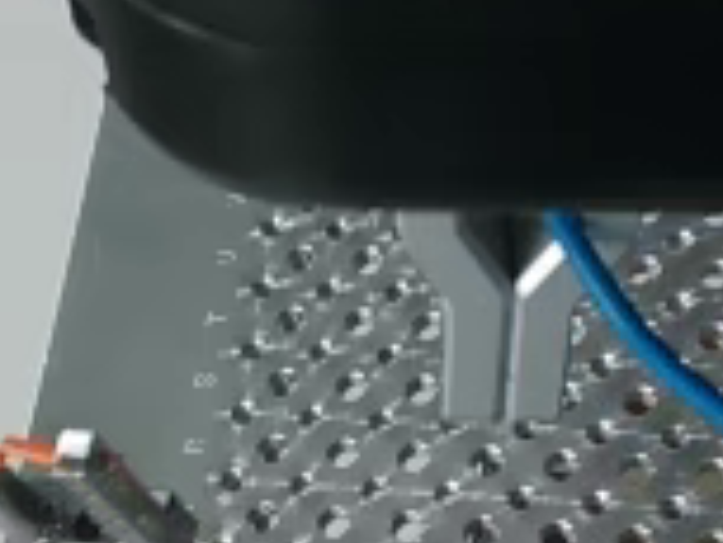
From where the picture was taken, point x=687, y=318 is about 396 mm away.
Point x=200, y=313 has a depth from the camera of 422 mm.
Point x=68, y=252 lies at roughly 449 mm from the camera.
From where the picture was taken, point x=281, y=229 is about 433 mm away.
Point x=645, y=540 lies at roughly 373 mm from the camera.
